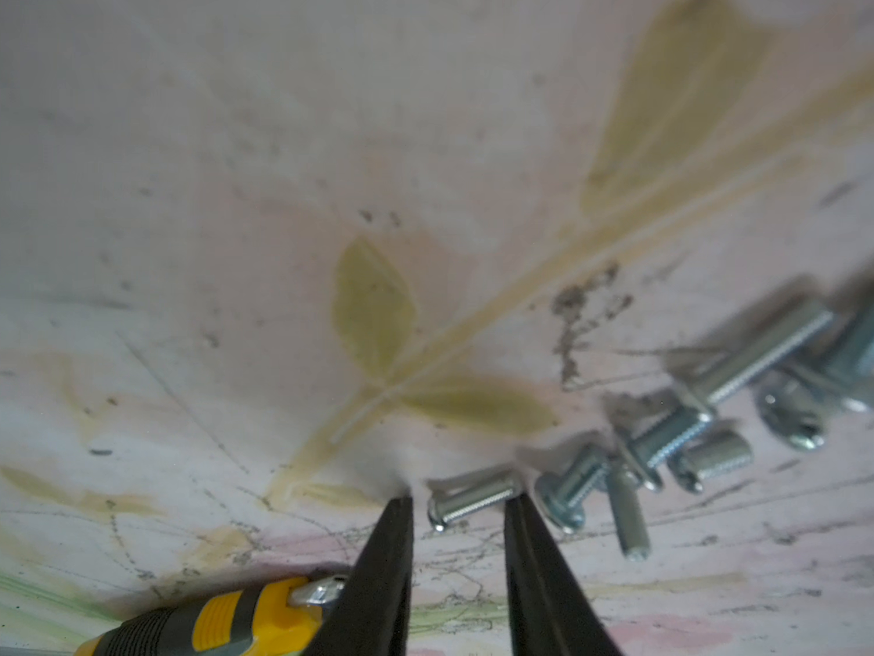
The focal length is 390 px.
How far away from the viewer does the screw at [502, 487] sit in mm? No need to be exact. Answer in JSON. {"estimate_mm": 90}
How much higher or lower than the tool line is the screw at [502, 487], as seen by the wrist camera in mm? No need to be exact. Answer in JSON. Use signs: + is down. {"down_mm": -12}
